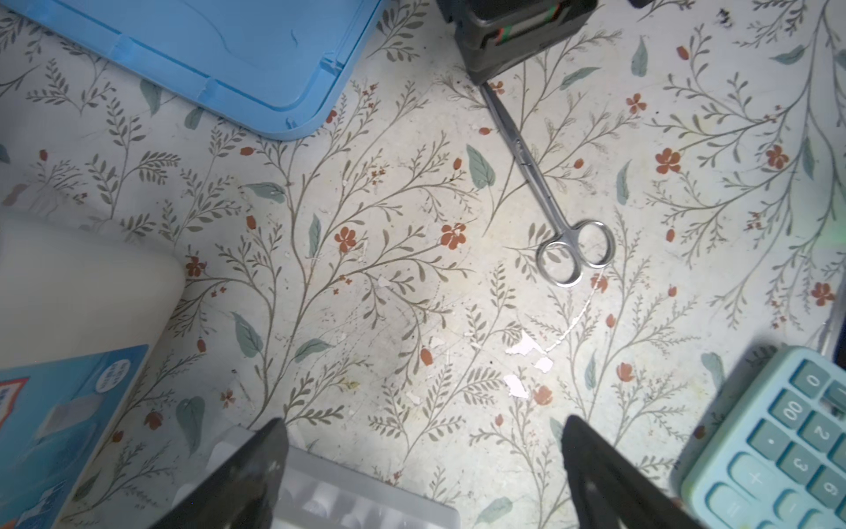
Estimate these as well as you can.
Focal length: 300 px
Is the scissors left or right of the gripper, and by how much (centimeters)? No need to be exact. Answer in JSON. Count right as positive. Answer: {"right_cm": 10}
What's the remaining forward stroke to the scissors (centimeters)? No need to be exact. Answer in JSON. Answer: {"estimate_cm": 13}
